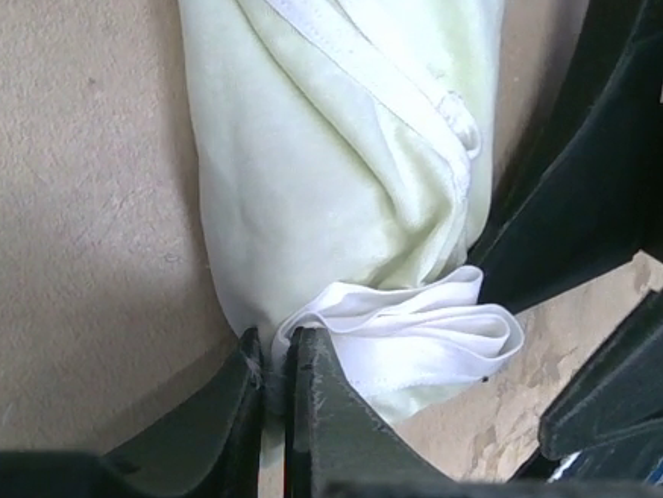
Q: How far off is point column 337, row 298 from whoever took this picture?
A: 5.8 inches
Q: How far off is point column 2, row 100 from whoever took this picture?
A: 4.4 inches
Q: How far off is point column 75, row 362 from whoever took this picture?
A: 5.1 inches
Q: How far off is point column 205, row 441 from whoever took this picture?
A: 3.4 inches
